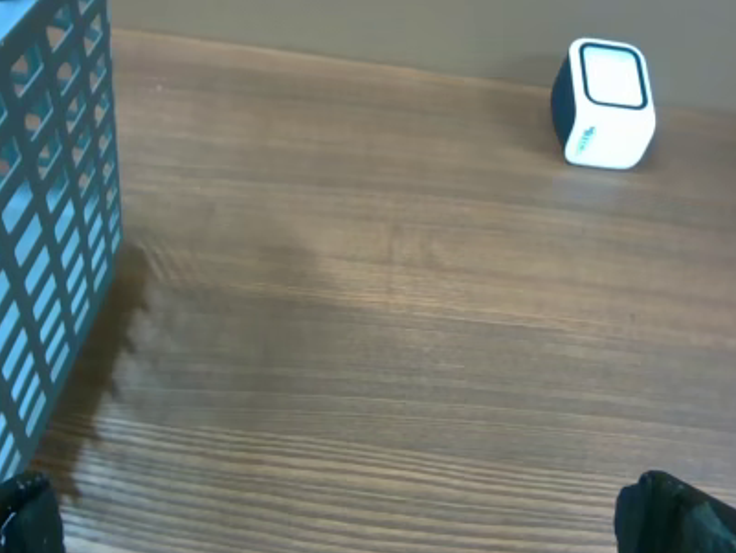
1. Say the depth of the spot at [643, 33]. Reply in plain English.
70 centimeters, roughly.
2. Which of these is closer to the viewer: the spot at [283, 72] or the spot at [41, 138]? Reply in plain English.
the spot at [41, 138]
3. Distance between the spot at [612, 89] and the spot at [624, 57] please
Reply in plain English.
Close to 5 centimeters.
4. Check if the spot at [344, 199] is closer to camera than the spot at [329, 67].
yes
